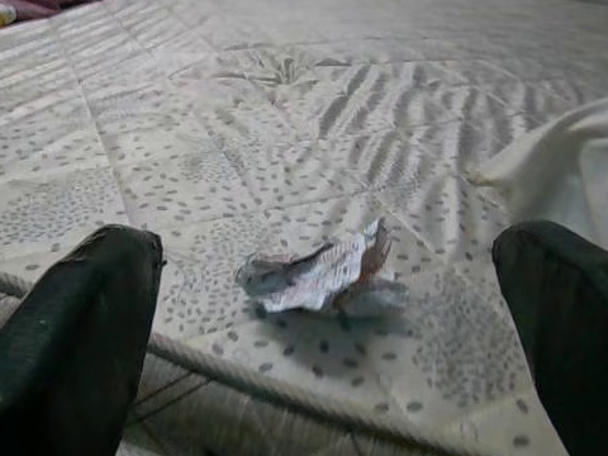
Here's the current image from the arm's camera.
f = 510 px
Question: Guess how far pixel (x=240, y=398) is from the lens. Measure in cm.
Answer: 26.8 centimeters.

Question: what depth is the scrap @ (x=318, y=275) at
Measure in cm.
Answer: 28.5 centimeters.

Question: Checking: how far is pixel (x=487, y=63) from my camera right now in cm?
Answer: 74.5 centimeters.

